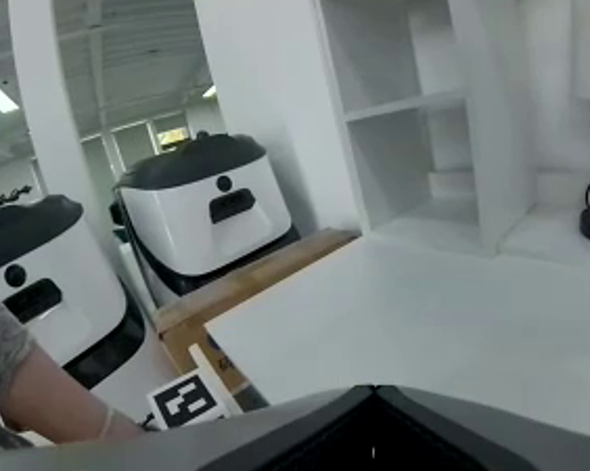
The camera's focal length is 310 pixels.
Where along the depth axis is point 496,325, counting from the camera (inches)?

~11.6 in

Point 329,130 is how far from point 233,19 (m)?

~0.797 m

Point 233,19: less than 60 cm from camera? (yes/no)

no

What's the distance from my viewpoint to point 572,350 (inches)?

~8.6 in

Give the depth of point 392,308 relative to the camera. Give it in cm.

~39.5 cm

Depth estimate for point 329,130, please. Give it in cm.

~101.6 cm

